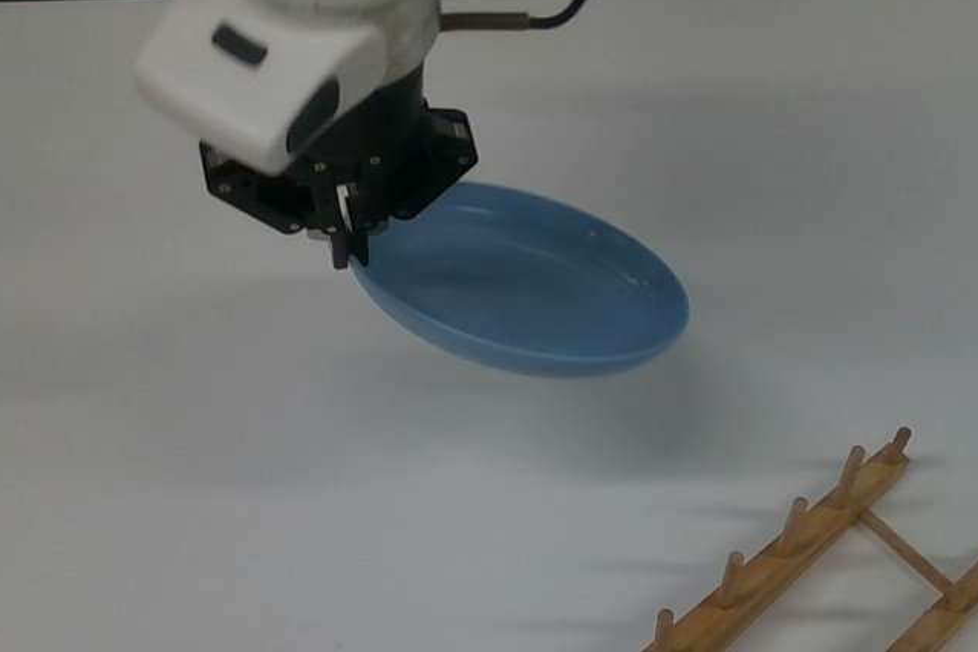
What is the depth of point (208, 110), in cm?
50.3
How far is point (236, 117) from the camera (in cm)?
50.2
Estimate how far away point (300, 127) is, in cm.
51.7
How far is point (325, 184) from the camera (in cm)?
63.7
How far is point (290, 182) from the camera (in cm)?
67.1
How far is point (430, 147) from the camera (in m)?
0.65
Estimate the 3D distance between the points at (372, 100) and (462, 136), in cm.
9.4
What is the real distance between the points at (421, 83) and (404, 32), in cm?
5.8
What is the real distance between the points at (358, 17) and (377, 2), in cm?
0.9
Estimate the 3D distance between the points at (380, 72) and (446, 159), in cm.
12.2
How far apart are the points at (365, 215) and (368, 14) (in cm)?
17.8
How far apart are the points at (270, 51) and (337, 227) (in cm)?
17.8
